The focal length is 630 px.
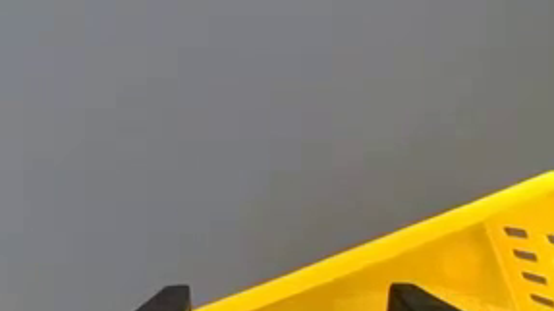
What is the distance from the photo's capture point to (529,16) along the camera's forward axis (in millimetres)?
192

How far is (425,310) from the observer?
93 mm

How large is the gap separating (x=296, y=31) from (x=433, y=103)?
0.05m

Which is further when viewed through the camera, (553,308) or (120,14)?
(120,14)

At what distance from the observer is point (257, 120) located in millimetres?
199

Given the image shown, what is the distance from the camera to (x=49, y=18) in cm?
20.2

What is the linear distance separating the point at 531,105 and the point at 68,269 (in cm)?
15.6

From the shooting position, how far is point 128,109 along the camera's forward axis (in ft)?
0.66

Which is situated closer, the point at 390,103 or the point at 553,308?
the point at 553,308

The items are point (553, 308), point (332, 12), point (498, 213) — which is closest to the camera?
point (498, 213)

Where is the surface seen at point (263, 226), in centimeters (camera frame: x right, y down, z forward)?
(-0.5, 2.3, 20.1)

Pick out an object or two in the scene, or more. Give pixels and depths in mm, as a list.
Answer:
- yellow basket (443, 261): 196 mm

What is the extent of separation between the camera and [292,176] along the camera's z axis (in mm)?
199

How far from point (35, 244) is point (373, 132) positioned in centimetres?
11.7

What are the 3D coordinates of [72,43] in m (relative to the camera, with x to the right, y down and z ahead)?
(-0.066, -0.036, 0.202)

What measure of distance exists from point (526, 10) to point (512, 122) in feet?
0.11

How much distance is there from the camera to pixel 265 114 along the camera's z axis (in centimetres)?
19.9

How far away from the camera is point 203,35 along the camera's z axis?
0.652 feet
